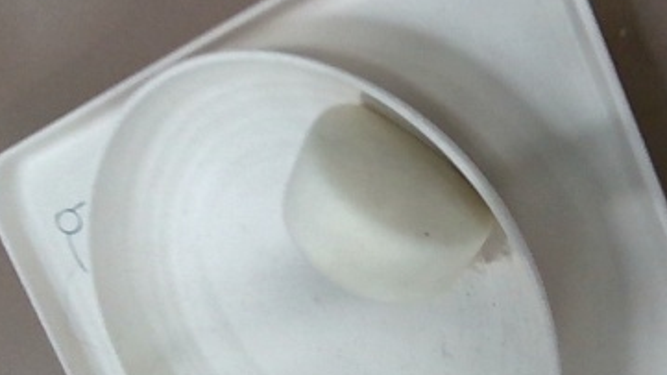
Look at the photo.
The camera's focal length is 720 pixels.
Can I get the width of the bun? Use a full sentence.

The real-world width of the bun is close to 2.5 inches.

How far off is the bun from whoever took this picture? Use a full sentence.

Along the camera's viewing axis, the bun is 8.3 inches out.

How far away does the tray sit from the point where this was shot? Use a full sentence.

Along the camera's viewing axis, the tray is 8.1 inches out.

Estimate depth: the plate. Use a full sentence.

Measured from the camera, the plate is 11.7 inches away.

